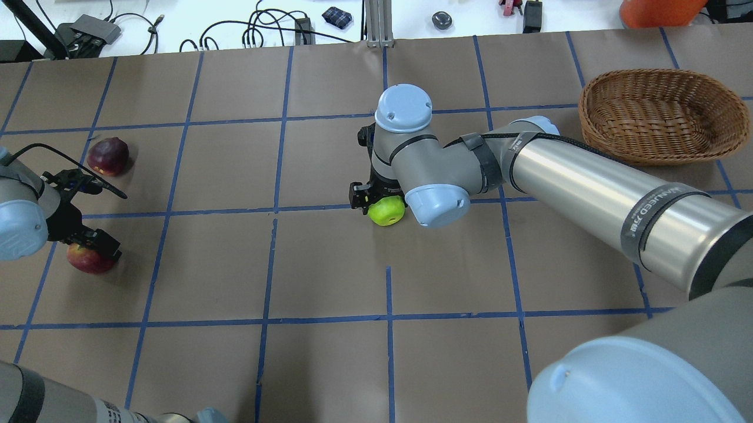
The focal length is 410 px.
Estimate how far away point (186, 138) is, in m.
0.989
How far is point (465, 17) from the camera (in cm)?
120.8
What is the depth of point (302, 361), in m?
0.765
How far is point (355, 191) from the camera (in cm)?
74.3
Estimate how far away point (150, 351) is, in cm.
78.6
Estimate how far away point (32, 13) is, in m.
1.108
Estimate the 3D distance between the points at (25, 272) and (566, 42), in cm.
135.5
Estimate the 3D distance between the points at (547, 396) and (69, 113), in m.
1.249
